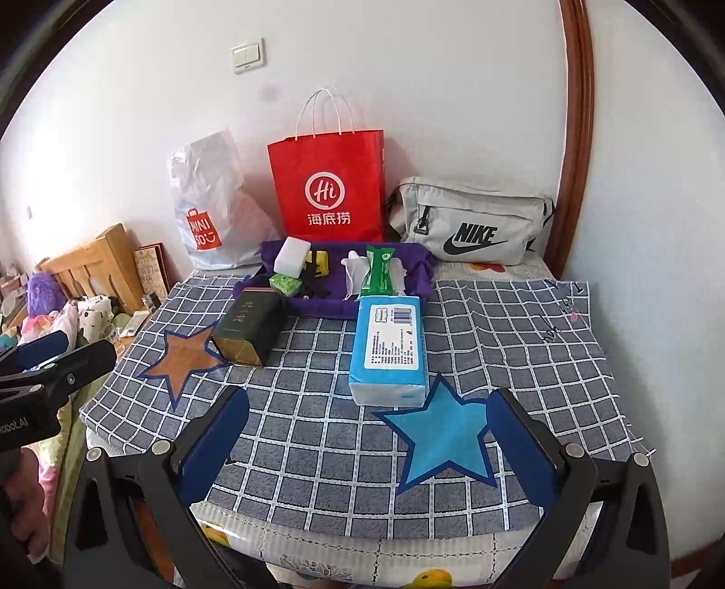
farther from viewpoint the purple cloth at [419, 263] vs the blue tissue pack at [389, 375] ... purple cloth
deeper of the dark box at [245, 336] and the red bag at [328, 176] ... red bag
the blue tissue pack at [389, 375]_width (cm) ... 8.9
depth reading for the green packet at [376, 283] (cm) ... 47.8
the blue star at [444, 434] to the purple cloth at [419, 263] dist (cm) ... 33.4
